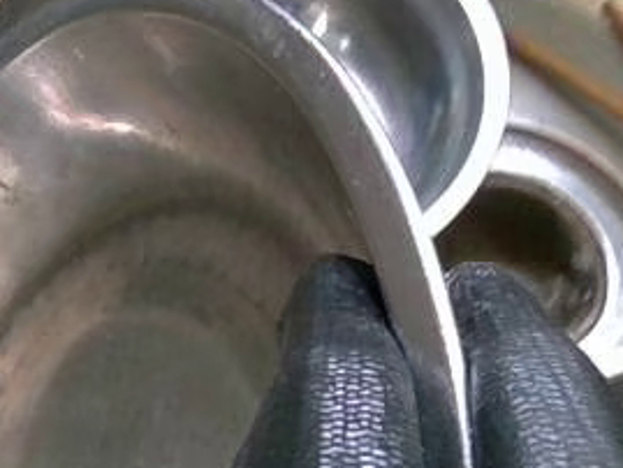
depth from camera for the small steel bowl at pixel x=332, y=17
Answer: approximately 32.6 cm
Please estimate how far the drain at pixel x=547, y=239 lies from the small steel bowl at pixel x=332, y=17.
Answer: approximately 10.7 cm
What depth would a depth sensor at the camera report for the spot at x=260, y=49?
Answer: approximately 10.9 cm
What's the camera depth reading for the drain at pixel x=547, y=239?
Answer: approximately 31.7 cm
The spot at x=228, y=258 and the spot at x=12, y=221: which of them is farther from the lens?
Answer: the spot at x=12, y=221
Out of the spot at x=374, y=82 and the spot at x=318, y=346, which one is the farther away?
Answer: the spot at x=374, y=82
